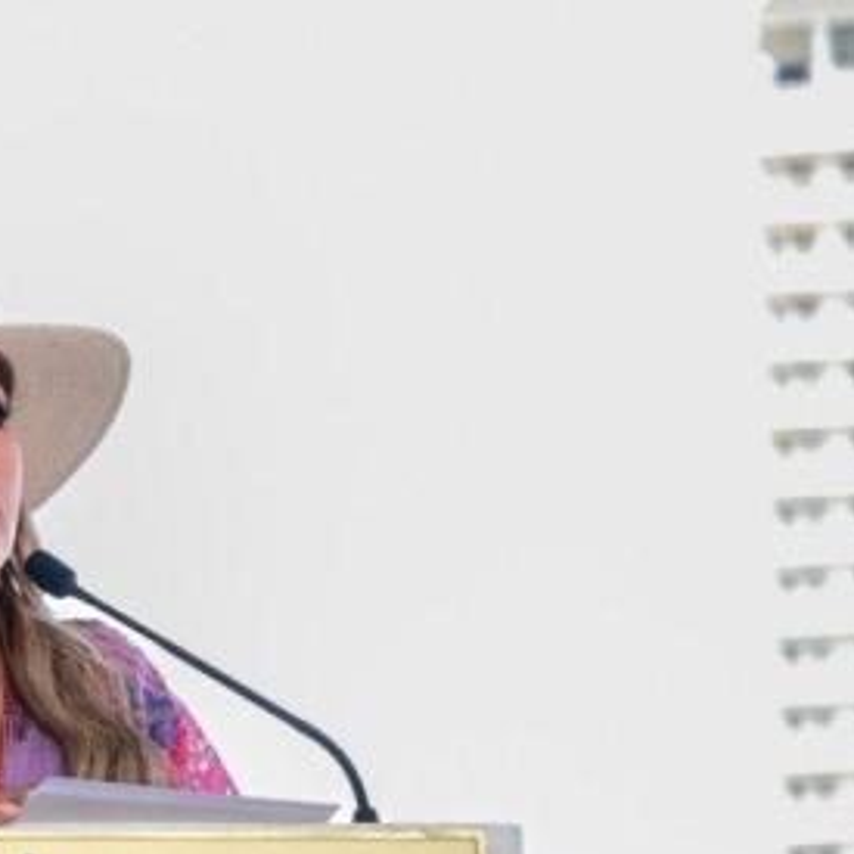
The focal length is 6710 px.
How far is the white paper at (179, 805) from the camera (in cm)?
438.7
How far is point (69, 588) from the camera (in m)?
4.89
